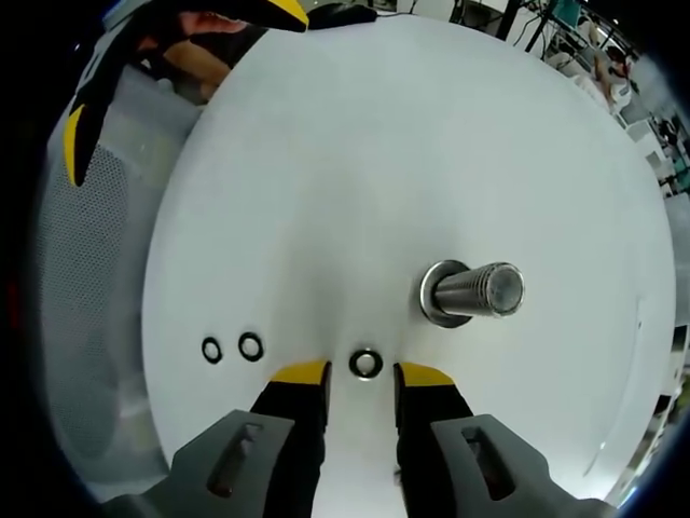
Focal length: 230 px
The image puts pixel (463, 232) at a depth of 0.132 metres.
The distance between the lens and pixel (354, 266) is 0.131 metres.
Relative to the camera, pixel (278, 292) sits at a depth of 0.131 metres.
